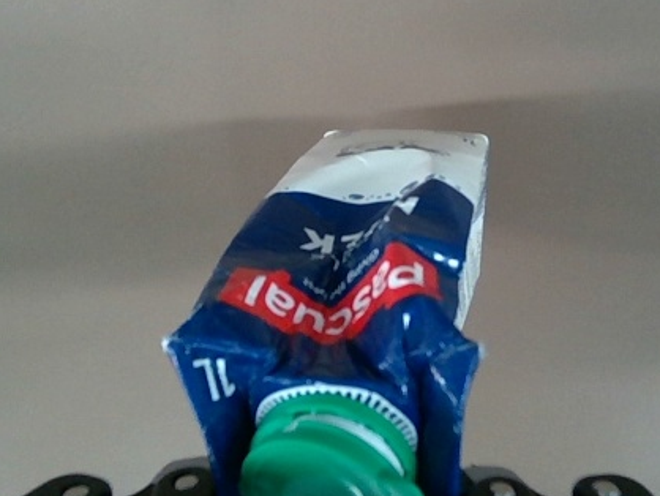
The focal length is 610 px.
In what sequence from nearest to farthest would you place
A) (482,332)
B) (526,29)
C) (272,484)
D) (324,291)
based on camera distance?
(272,484), (324,291), (526,29), (482,332)

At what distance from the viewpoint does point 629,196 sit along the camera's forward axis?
37.0cm

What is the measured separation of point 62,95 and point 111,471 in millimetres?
314

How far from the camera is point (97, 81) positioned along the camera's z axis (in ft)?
1.178

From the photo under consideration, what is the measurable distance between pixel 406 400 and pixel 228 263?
0.056 meters

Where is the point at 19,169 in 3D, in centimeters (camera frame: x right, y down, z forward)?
(-19.1, -4.9, 39.1)

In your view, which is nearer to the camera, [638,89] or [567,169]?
[638,89]

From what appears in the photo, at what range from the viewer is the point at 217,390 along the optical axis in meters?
0.112

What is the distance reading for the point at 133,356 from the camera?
45.9 centimetres

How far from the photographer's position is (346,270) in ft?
0.445

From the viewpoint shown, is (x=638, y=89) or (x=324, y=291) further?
(x=638, y=89)

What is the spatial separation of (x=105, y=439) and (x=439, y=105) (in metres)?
0.369

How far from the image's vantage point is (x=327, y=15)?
1.084ft

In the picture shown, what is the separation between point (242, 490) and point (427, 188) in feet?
0.315

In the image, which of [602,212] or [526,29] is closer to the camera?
[526,29]

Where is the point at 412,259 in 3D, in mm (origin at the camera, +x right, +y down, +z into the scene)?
(18, 2, 129)

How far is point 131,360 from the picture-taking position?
46.2 cm

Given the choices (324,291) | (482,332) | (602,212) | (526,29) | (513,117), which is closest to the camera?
(324,291)

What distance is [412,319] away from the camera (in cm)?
11.1

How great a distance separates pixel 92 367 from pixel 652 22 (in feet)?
1.435

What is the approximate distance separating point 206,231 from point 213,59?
0.112 metres

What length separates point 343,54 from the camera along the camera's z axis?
0.340m

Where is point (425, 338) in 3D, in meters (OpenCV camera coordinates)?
(0.017, 0.016, 0.108)
